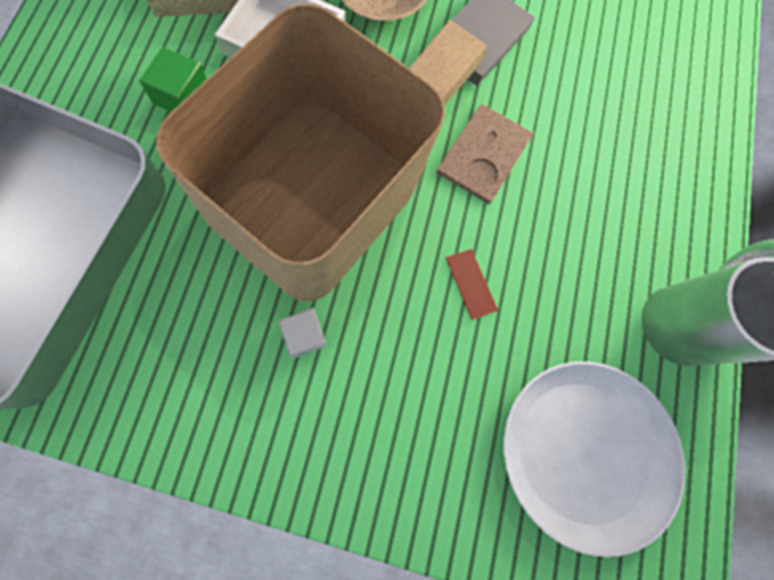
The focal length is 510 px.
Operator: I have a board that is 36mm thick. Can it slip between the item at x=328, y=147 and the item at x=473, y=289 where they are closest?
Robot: yes
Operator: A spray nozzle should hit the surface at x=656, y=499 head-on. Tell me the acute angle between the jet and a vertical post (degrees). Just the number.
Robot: 37
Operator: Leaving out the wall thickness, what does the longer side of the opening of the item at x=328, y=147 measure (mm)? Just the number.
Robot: 165
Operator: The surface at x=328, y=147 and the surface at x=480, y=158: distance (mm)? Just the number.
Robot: 147
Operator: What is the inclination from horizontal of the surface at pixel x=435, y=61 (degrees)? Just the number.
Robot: 13
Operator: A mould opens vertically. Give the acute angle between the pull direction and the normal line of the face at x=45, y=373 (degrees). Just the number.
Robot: 90
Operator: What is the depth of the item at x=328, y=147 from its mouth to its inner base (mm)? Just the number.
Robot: 134
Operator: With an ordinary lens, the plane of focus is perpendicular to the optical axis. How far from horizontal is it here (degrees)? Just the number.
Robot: 13
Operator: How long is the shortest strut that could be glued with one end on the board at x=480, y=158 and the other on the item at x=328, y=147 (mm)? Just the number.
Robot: 23
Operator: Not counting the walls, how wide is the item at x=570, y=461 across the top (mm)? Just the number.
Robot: 140
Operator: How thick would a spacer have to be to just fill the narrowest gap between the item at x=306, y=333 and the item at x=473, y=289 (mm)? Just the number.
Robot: 130
